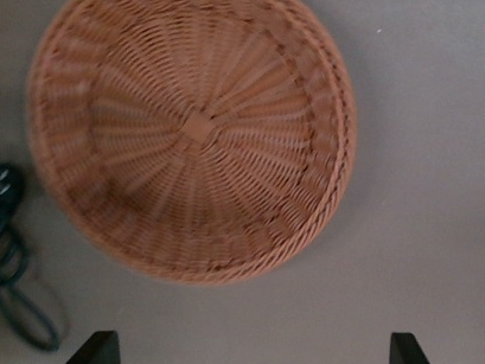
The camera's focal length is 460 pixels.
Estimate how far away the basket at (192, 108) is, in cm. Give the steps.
Real size ≈ 28.6 cm
Edges: (30, 118), (355, 118)
Size in the image = 355 - 30 = 325 px
Distance = focal length · real size / size in the image = 460 · 28.6 / 325 = 40.5 cm
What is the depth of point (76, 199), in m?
0.435
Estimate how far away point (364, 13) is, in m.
0.425
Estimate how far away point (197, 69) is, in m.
0.428
